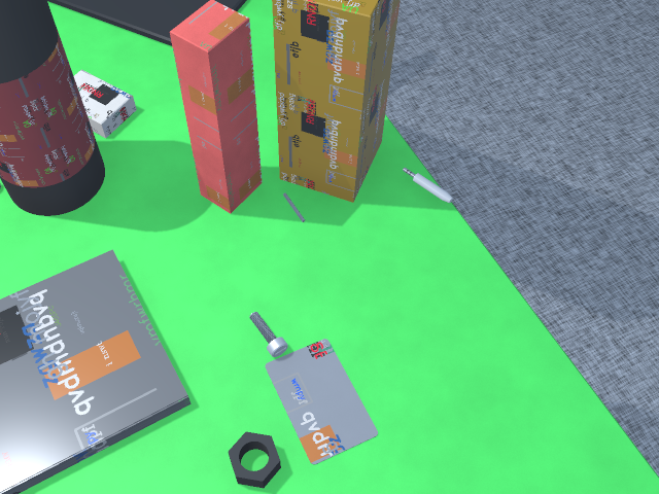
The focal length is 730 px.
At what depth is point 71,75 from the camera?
563 mm

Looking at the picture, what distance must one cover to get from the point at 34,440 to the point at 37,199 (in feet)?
0.693

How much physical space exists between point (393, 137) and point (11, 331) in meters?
0.377

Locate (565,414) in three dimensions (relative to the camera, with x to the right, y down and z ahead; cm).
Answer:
(17.3, 12.3, 54.4)

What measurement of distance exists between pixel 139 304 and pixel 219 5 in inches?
9.21

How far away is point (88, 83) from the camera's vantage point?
0.693 metres

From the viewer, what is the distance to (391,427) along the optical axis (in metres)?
0.533

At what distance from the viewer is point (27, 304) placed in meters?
0.564

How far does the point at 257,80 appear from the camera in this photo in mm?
730

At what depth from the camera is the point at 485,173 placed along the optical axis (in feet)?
5.445

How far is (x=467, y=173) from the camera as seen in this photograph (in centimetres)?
165.8

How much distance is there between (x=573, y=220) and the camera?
1.592 meters

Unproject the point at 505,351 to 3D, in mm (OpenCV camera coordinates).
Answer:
(135, 81, 571)

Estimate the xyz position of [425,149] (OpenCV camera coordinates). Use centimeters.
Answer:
(22.2, -22.5, 169.5)

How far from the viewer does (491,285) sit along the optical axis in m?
0.604

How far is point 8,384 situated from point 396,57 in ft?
4.983
